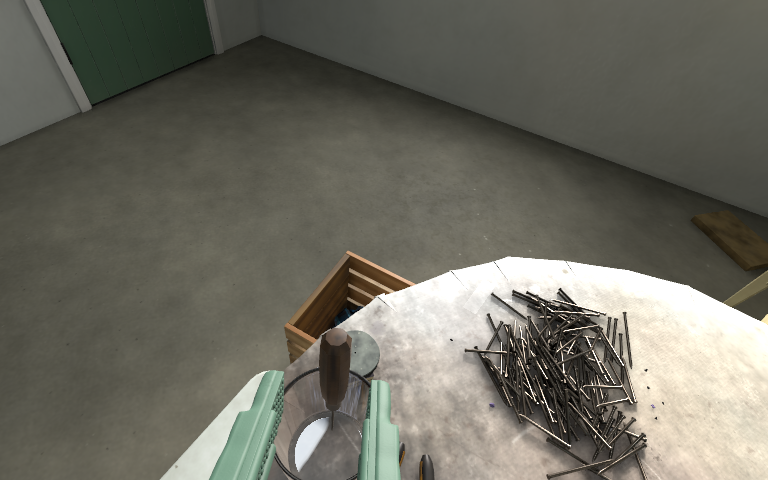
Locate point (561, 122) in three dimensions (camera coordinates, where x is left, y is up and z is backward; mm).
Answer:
(-917, 607, -2017)

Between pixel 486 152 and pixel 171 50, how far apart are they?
69.35 inches

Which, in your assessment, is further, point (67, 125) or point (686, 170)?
point (686, 170)

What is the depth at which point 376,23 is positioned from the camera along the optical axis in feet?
7.12

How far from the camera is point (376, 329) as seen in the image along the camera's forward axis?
42.3 cm

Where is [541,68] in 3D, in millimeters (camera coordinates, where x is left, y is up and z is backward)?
(-768, 837, -1905)

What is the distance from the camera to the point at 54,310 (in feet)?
3.81

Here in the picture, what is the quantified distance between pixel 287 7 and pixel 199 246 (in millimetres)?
1760

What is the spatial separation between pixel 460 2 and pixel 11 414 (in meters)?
2.25

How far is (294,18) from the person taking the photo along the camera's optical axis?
2.41 meters

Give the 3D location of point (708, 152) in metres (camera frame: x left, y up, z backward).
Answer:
(-1.482, 0.400, -1.783)

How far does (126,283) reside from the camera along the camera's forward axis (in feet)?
4.09

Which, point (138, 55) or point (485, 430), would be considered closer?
point (485, 430)

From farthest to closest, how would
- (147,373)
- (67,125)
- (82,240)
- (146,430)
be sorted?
(67,125)
(82,240)
(147,373)
(146,430)

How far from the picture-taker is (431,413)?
0.37m

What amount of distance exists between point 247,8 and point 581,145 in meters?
2.13

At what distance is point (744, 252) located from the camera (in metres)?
1.60

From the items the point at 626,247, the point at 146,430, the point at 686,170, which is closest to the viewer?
the point at 146,430

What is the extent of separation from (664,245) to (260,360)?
5.375ft

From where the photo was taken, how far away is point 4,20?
146.6 centimetres

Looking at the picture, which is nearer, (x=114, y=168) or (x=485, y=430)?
(x=485, y=430)

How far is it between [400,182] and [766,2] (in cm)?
147.4

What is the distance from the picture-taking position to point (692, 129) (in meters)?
1.76
